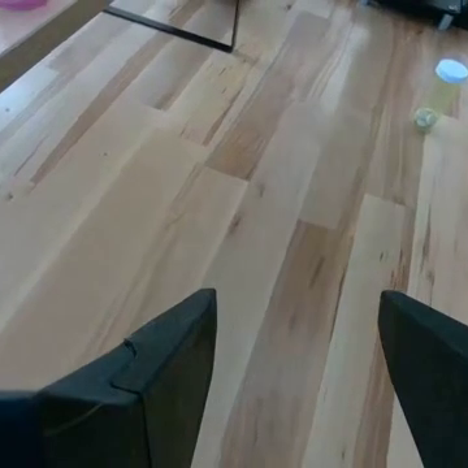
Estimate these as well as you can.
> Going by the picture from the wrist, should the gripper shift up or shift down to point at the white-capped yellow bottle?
up
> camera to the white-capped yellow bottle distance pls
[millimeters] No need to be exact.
351mm
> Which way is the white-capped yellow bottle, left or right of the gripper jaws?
right
